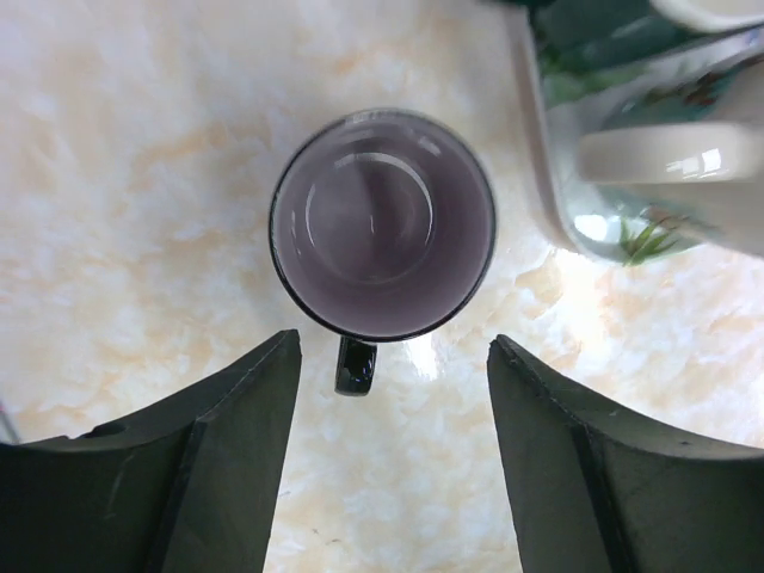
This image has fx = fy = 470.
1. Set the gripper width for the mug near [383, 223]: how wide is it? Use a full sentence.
From the image, the width of the mug near [383, 223] is estimated at 8.8cm.
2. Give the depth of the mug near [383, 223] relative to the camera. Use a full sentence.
From where the picture was taken, the mug near [383, 223] is about 22.7cm away.
